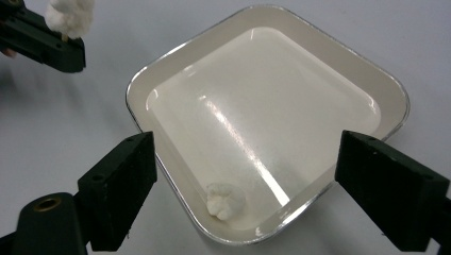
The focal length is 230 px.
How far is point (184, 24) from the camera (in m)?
0.232
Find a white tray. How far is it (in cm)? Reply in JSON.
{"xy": [248, 100], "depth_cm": 17.4}
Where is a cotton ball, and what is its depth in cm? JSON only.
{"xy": [226, 199], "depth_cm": 13.0}
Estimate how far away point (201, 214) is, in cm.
13.3
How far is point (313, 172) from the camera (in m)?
0.140
